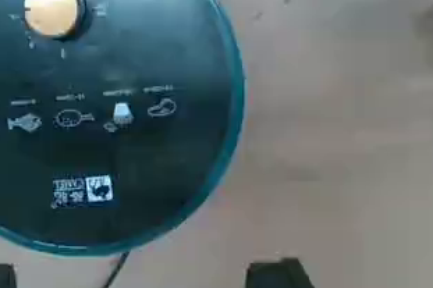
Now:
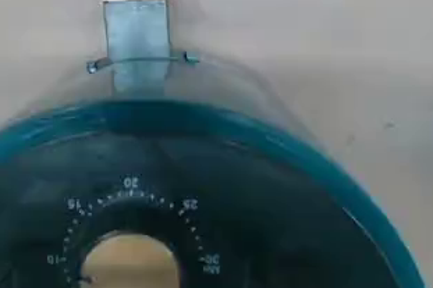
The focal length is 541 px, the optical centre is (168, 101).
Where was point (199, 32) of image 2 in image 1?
out of view
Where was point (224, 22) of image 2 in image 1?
out of view
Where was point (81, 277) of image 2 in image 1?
[24, 9]
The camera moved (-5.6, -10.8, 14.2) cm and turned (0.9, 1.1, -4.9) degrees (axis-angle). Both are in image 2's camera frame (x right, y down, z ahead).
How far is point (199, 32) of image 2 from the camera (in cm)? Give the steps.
Match in image 1: out of view, so can't triangulate
Estimated depth ≈ 42.8 cm
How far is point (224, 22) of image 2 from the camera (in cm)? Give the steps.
Match in image 1: out of view, so can't triangulate
Estimated depth ≈ 42.7 cm
